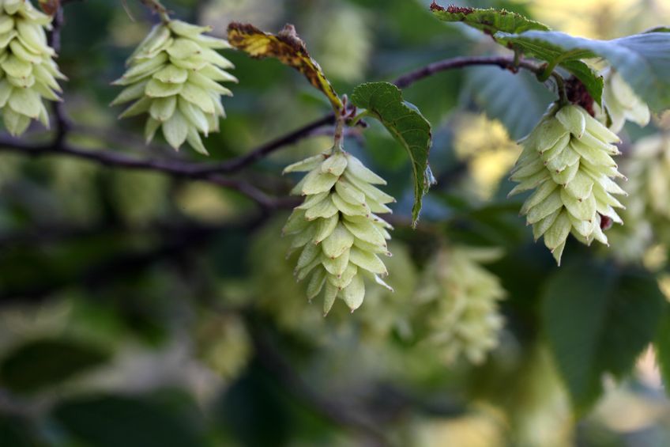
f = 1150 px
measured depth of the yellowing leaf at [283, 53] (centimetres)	30.4
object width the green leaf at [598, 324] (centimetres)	4.1
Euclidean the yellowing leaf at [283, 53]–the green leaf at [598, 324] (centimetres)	18.0
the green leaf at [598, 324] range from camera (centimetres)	42.1
